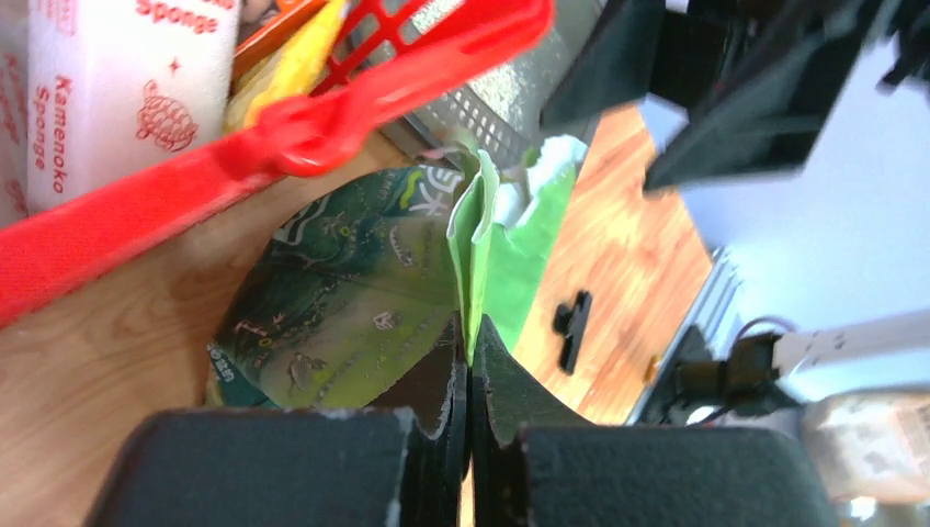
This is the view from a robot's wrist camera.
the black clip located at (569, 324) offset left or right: Right by 0.106 meters.
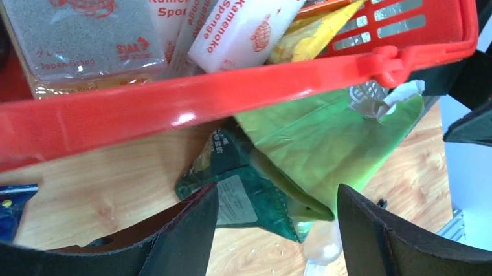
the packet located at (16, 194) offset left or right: Left by 0.199 meters.
